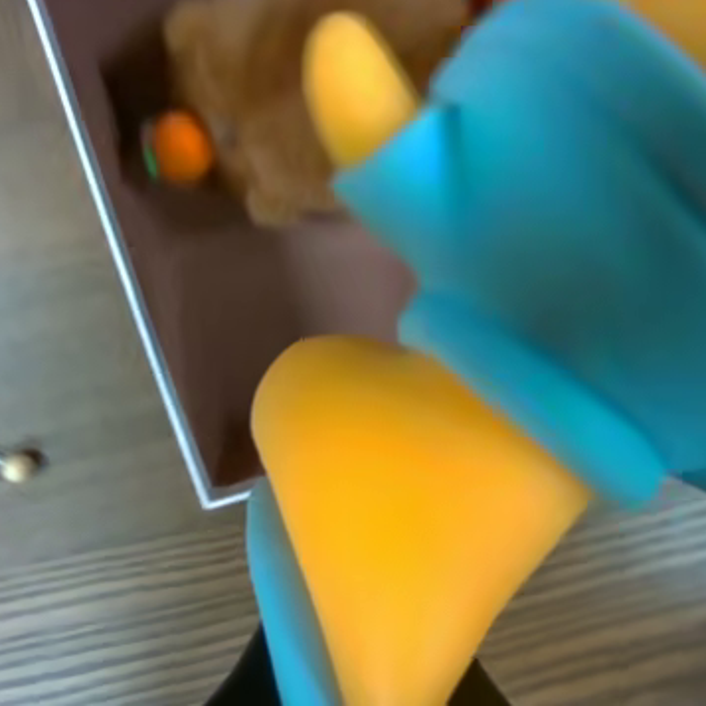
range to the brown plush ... 192mm
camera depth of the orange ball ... 208mm
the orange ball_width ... 19mm
